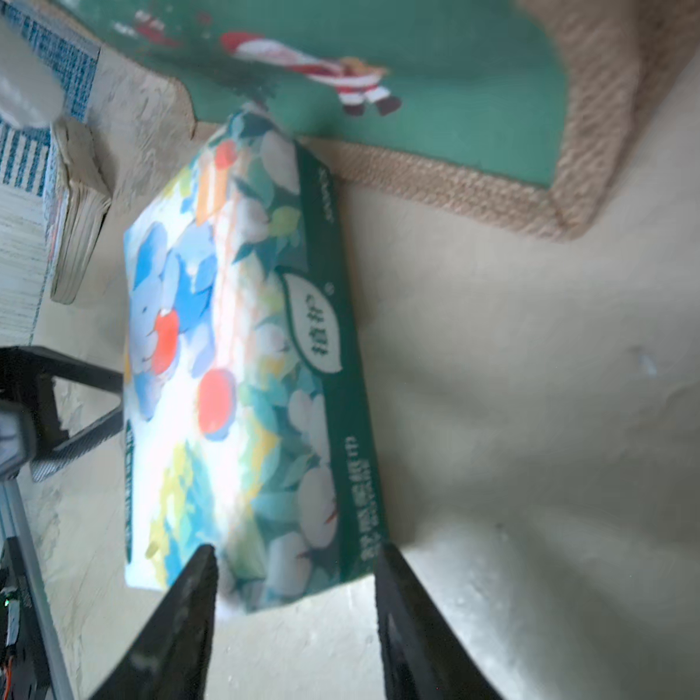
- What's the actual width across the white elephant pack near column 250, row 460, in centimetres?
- About 9.0 centimetres.
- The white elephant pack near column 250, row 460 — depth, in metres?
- About 0.107 metres.
